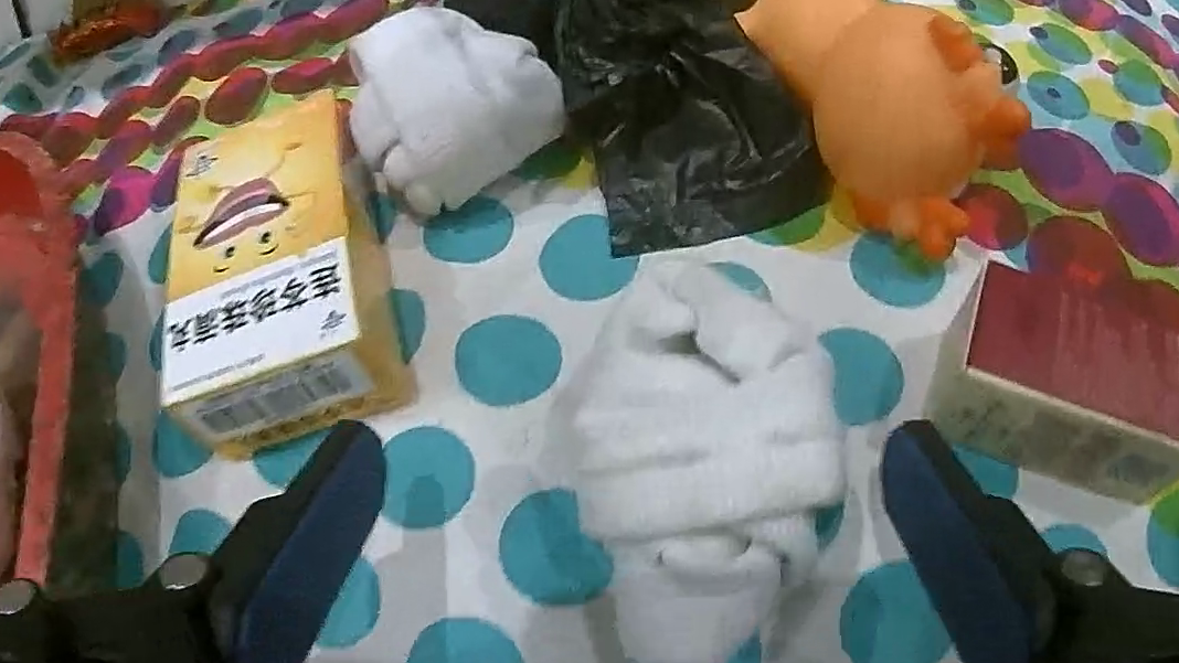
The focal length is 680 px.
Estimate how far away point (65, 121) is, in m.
0.23
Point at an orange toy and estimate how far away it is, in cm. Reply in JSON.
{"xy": [904, 97], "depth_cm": 13.5}
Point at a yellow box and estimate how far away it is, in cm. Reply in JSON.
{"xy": [279, 341], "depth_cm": 12.4}
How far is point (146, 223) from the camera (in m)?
0.19
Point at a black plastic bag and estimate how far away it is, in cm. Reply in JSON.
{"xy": [702, 147], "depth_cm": 17.2}
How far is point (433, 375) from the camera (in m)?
0.15
